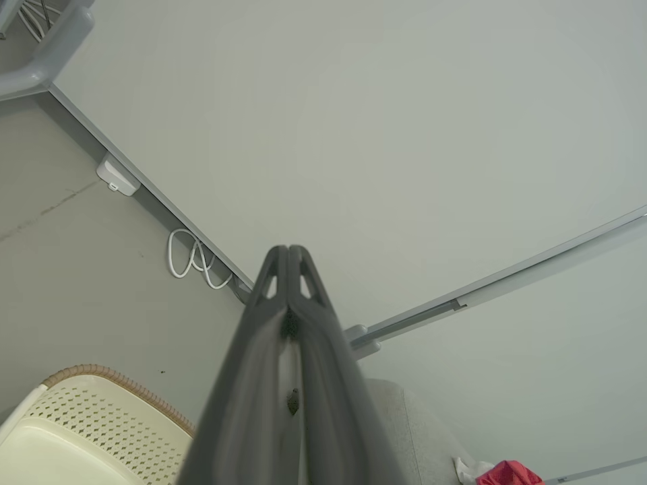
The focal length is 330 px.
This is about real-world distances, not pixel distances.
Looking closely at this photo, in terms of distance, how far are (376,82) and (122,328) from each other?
65.6 cm

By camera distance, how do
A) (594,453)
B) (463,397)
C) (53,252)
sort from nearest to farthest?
1. (53,252)
2. (463,397)
3. (594,453)

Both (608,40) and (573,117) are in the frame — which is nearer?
(608,40)

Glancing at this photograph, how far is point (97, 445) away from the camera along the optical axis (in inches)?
17.12

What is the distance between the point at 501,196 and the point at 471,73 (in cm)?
27.2

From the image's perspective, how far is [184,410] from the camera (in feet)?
1.996

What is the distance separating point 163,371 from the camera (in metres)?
0.611

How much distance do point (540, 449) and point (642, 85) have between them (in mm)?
1267

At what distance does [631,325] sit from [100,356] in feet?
4.148

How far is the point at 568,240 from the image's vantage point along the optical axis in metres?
0.793

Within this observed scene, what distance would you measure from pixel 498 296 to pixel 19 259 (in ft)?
3.368

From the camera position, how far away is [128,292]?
625mm

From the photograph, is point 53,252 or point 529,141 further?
point 529,141

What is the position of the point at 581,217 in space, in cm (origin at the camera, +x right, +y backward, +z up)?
(57.2, -75.9, 5.7)

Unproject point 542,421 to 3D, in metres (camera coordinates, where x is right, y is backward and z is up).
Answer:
(0.747, -1.170, -0.613)

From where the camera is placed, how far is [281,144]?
0.672 meters

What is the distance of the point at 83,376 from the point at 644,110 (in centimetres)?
101.8

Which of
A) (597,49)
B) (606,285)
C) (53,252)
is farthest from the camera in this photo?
(606,285)

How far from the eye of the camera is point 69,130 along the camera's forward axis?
68.1cm

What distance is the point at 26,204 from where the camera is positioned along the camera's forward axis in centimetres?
52.6

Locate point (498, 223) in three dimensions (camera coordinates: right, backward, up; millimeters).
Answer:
(394, -769, 44)

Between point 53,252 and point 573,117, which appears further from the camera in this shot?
point 573,117

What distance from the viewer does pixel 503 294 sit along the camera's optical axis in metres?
0.881
